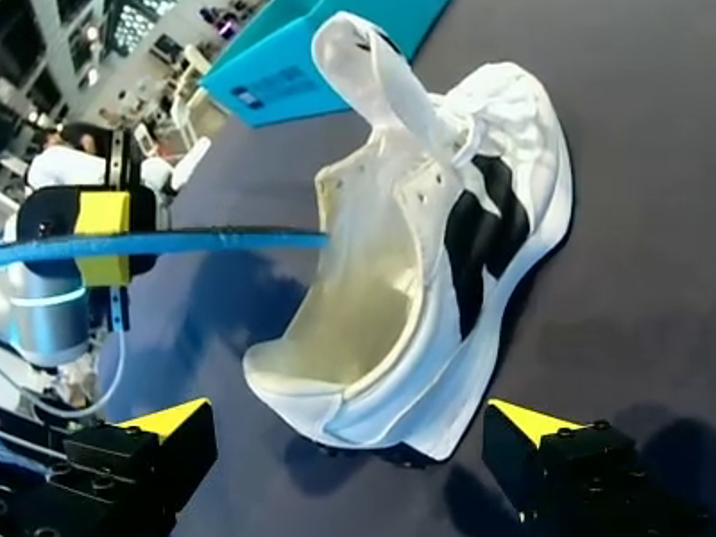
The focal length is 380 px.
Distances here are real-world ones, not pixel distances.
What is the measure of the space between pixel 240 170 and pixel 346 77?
0.475m

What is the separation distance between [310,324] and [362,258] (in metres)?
0.043

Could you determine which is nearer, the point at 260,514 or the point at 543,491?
the point at 543,491

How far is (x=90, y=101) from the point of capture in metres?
5.094

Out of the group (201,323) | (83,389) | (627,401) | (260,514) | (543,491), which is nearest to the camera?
(543,491)

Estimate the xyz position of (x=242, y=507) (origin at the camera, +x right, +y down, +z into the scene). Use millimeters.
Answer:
(-103, 215, 278)

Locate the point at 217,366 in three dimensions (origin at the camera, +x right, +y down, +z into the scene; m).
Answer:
(-0.159, 0.111, 0.396)

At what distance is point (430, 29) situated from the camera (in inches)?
17.20

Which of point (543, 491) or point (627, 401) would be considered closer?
point (543, 491)

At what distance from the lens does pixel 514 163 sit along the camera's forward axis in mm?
200

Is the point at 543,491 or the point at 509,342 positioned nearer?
the point at 543,491

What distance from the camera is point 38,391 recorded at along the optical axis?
2.533 m

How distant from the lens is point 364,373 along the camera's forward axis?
167mm

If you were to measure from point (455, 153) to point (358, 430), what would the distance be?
0.464ft

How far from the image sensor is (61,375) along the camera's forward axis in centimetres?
275.6

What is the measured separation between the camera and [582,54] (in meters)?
0.260

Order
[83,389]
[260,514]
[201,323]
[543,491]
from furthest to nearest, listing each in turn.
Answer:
[83,389] → [201,323] → [260,514] → [543,491]

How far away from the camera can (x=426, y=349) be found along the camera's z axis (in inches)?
6.36

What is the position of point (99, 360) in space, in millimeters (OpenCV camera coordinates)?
(-628, 224, 741)

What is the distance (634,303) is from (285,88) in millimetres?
481

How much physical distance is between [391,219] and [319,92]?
336mm

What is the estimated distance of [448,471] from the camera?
197mm
